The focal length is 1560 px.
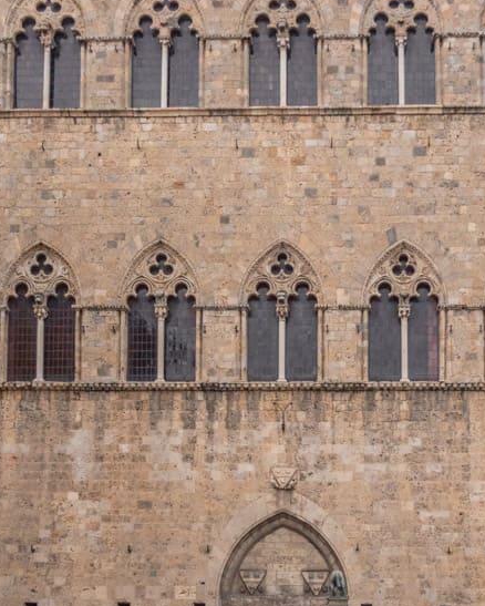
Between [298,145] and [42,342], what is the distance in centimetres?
687

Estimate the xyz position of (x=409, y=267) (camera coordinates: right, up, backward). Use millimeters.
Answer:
(3521, 748, -33024)

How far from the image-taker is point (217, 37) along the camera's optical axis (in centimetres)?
3426

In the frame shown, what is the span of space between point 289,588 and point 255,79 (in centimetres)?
1100

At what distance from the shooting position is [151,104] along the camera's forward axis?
34.3m

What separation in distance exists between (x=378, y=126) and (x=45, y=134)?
7142 millimetres

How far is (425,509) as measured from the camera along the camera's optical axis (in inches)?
1248

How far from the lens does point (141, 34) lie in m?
34.7

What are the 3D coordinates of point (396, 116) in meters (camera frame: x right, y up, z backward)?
(3.30, 3.97, -33.61)

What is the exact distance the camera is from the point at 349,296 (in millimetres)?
32866

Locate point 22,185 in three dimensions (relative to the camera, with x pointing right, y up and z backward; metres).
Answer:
(-4.71, 2.51, -33.87)

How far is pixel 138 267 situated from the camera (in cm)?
3331

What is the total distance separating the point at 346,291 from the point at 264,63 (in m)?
5.43

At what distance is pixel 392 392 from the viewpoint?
32.3 m

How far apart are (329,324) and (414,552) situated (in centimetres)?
506

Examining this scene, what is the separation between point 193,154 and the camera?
1330 inches

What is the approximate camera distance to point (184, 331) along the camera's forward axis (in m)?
33.1

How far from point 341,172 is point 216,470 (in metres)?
6.89
